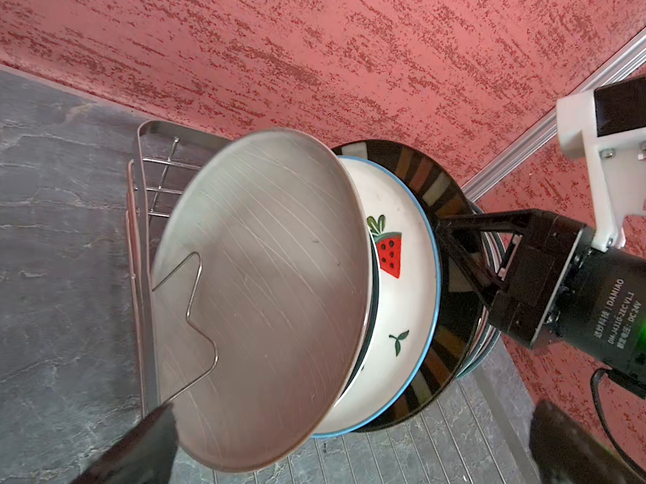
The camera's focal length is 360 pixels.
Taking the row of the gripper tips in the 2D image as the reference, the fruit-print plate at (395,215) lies above it.
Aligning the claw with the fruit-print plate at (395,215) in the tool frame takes 3.5 centimetres right and 3.5 centimetres down.
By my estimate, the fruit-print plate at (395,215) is 27.9 centimetres from the camera.
